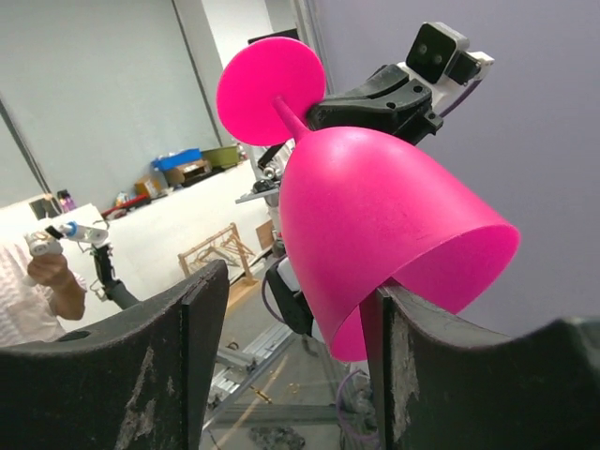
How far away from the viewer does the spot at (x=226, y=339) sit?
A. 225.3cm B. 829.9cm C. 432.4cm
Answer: A.
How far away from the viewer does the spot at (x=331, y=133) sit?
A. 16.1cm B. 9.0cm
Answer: A.
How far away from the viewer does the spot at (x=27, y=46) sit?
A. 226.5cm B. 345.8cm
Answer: A.
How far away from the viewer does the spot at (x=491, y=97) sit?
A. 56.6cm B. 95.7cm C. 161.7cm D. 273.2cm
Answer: A.
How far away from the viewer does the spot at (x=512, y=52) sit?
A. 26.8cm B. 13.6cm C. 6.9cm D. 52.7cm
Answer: D.
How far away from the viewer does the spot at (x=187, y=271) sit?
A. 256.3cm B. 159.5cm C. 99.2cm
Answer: A.
